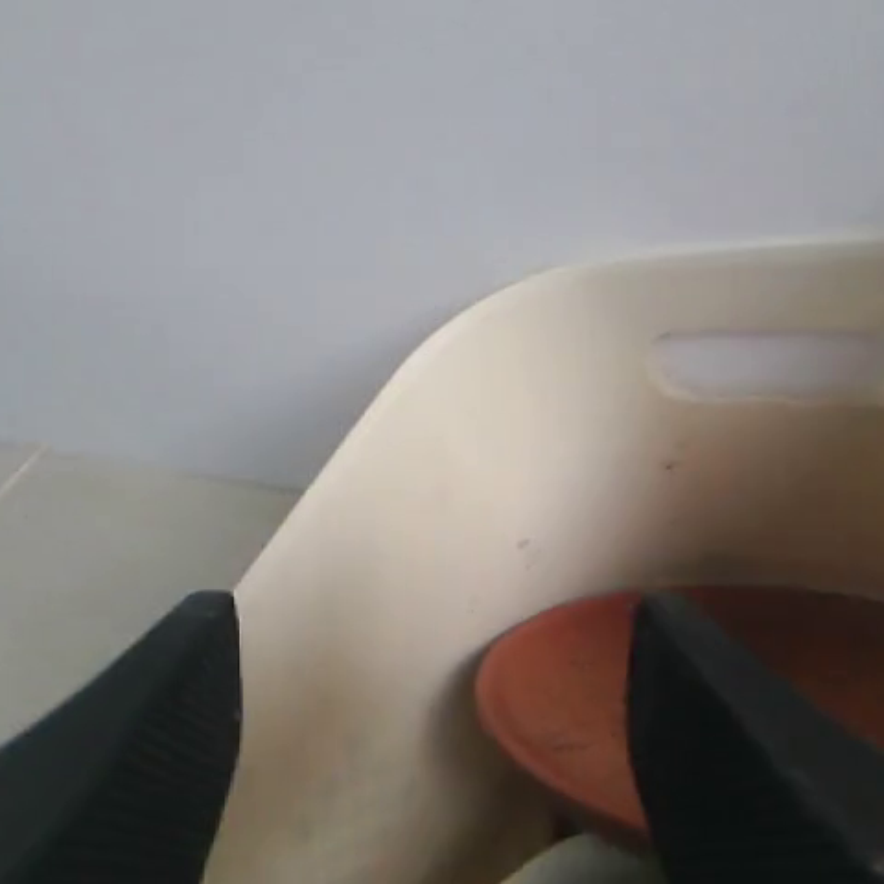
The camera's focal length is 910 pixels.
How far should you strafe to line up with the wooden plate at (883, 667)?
right 12.4cm
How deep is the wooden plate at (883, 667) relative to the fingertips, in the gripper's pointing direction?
10.4cm
